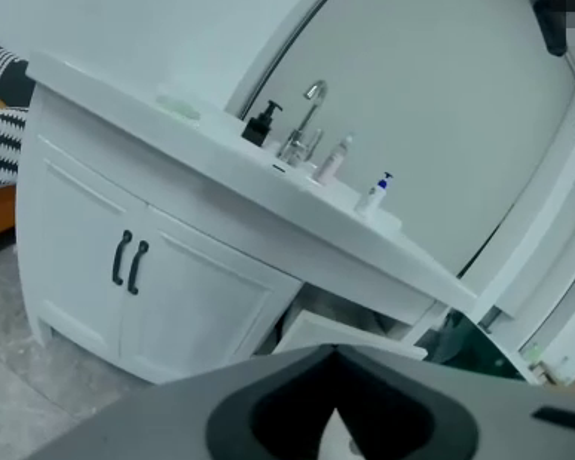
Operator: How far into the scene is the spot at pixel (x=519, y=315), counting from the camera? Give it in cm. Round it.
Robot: ~127 centimetres.
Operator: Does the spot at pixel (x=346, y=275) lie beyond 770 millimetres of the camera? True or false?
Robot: False.
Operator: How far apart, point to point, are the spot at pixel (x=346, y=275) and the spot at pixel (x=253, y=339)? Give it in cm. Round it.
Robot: ~24 centimetres.
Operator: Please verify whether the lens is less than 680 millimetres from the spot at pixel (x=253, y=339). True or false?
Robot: True.
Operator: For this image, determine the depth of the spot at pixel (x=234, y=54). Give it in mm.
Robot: ~652 millimetres.
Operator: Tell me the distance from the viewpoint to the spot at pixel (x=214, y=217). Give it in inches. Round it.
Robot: ~14 inches.
